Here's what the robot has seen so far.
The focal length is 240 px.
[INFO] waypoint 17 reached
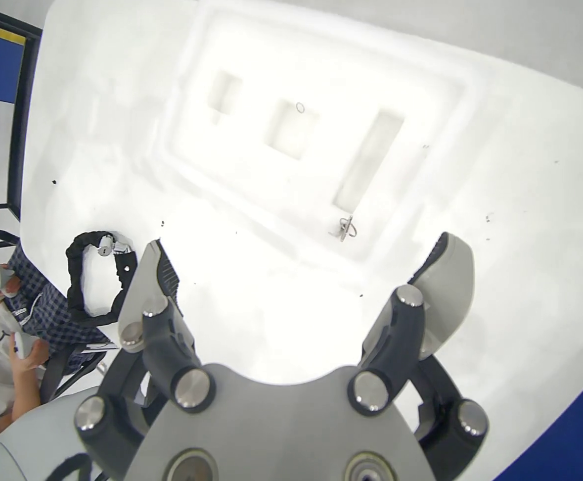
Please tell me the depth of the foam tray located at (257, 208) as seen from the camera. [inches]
Approximately 10.3 inches.
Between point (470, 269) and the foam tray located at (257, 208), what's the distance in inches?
Approximately 8.2 inches.
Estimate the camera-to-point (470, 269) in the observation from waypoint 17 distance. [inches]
Approximately 3.4 inches.
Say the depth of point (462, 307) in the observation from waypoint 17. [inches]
Approximately 3.3 inches.
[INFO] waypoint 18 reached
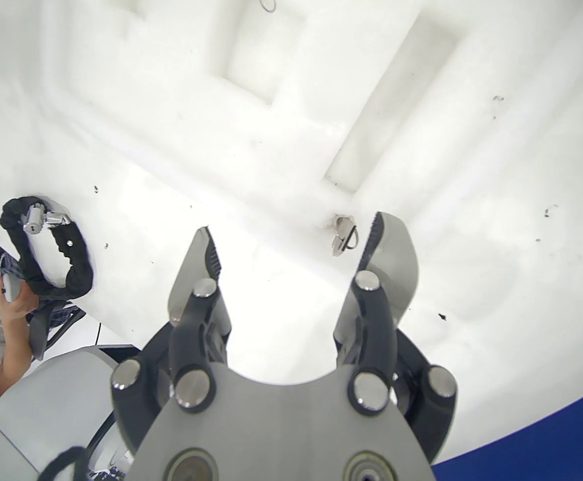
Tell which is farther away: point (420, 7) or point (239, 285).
Point (239, 285).
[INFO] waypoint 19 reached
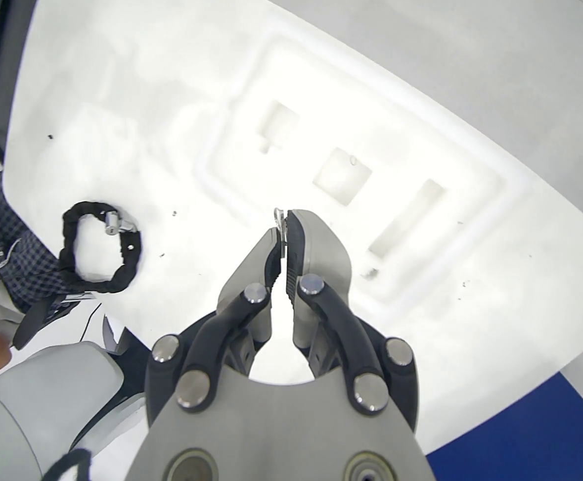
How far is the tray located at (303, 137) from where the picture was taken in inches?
Approximately 10.1 inches.
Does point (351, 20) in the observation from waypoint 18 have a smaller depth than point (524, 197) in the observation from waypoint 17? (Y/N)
Y.
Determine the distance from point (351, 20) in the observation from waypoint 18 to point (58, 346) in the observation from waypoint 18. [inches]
Approximately 46.8 inches.
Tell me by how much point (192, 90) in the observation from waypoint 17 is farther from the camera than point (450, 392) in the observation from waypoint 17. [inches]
Approximately 7.3 inches.
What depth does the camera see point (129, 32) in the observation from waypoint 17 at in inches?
Approximately 12.6 inches.
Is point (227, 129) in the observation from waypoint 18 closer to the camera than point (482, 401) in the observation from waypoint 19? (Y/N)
Y.
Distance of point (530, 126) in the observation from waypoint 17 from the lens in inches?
Approximately 7.3 inches.
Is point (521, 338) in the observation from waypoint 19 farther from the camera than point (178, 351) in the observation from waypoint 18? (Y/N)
Y.
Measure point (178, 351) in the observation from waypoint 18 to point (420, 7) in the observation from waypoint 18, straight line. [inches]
Approximately 6.6 inches.
